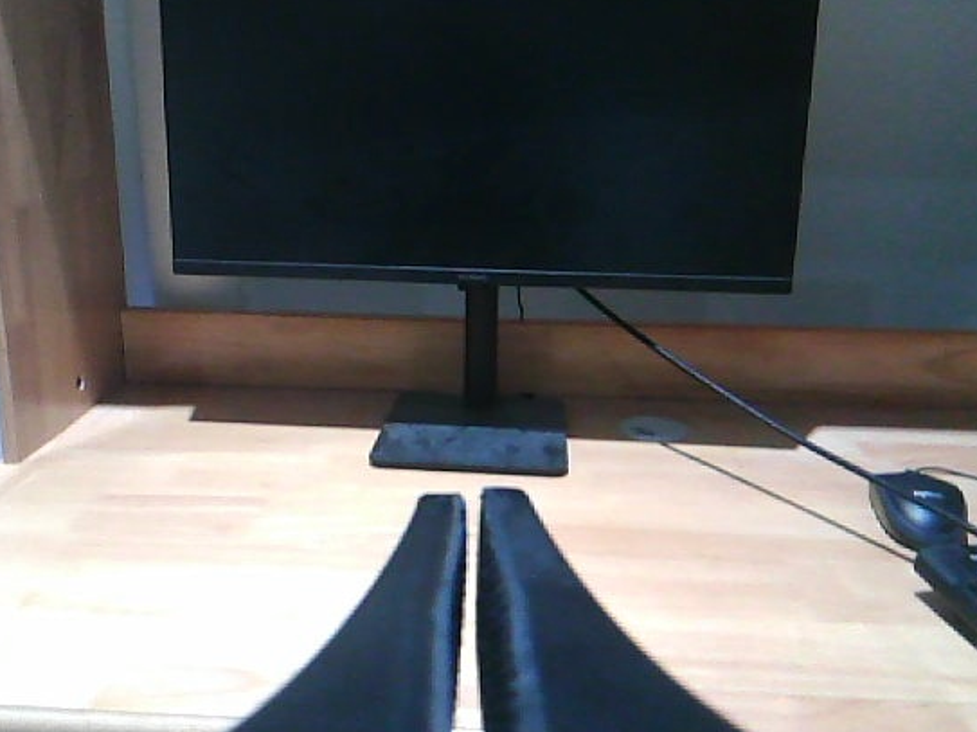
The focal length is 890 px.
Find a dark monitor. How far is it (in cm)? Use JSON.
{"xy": [488, 101], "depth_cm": 73.5}
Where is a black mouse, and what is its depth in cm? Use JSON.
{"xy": [920, 508], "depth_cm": 63.0}
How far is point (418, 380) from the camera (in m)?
0.940
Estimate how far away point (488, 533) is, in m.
0.103
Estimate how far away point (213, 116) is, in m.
0.747
